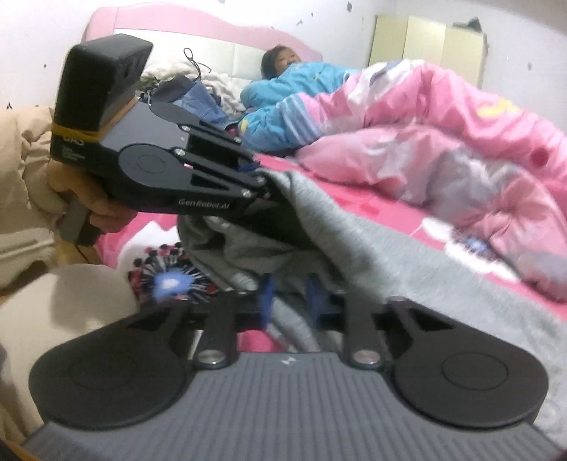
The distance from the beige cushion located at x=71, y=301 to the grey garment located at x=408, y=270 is 33 cm.
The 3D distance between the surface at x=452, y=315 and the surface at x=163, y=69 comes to 114 cm.
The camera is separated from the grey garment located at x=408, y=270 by 26 cm.
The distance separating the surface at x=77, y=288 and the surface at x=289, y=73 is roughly 95 cm.
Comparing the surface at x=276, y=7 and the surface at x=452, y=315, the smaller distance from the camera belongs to the surface at x=452, y=315.
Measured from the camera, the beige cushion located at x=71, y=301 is 17 cm away.
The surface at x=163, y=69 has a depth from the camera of 84 cm.
